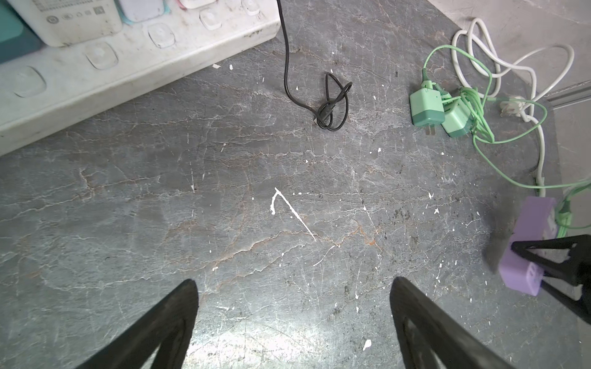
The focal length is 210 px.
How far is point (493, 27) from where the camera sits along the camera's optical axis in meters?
0.432

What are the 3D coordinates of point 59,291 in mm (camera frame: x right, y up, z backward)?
(-160, -74, -140)

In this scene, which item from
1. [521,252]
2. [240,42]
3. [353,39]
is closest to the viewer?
[240,42]

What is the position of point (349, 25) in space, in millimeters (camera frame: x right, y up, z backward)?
(74, 192, -283)

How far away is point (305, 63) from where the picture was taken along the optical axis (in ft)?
0.806

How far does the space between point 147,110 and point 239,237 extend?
0.129m

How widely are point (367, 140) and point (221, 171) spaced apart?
185 mm

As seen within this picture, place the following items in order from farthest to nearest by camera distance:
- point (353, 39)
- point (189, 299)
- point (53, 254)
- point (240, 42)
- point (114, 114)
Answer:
point (353, 39) → point (240, 42) → point (114, 114) → point (53, 254) → point (189, 299)

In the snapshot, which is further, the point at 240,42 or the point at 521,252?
the point at 521,252

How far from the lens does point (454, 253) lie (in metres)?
0.315

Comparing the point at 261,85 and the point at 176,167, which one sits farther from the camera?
the point at 261,85

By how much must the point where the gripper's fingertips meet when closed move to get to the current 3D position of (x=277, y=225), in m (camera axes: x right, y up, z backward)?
(-0.017, 0.004, -0.113)

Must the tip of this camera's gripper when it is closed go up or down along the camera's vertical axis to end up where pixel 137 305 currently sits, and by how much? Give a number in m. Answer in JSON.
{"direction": "down", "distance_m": 0.041}

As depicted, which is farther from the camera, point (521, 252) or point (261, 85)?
point (521, 252)

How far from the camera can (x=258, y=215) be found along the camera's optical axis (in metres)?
0.201

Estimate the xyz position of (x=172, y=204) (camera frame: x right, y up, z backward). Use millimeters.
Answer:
(-103, -23, -173)

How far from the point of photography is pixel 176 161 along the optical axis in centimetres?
17.8

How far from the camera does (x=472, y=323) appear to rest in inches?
12.27

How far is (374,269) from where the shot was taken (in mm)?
250

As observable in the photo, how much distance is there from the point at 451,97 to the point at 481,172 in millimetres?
151

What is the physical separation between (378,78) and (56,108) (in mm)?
328

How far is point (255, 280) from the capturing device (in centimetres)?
19.2

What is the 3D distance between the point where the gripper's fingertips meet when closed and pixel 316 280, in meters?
0.136

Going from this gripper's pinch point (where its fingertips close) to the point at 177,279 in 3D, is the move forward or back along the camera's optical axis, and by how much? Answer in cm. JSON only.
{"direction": "forward", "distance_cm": 7.4}

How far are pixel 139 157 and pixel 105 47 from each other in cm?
7.3

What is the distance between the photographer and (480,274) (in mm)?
336

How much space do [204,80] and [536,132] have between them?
2.414 feet
